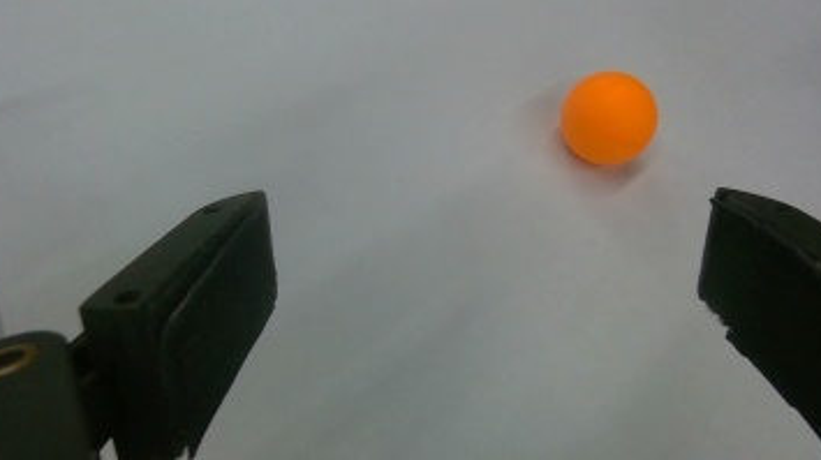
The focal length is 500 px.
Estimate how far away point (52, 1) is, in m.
0.229
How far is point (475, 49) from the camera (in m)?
0.257
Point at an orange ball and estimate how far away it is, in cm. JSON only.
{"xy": [609, 123], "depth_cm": 20.1}
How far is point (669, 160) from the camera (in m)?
0.234
